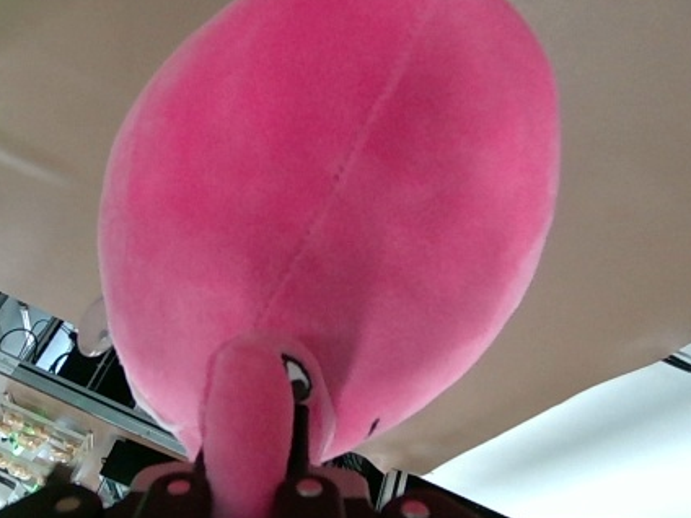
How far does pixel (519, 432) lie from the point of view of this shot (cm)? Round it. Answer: approx. 112cm
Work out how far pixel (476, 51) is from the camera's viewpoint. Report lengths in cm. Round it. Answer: approx. 17cm
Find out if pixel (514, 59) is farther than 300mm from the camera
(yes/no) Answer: no
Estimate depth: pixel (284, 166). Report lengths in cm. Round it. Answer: approx. 15cm
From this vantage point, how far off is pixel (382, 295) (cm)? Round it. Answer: approx. 15cm
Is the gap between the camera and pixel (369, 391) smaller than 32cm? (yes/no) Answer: yes
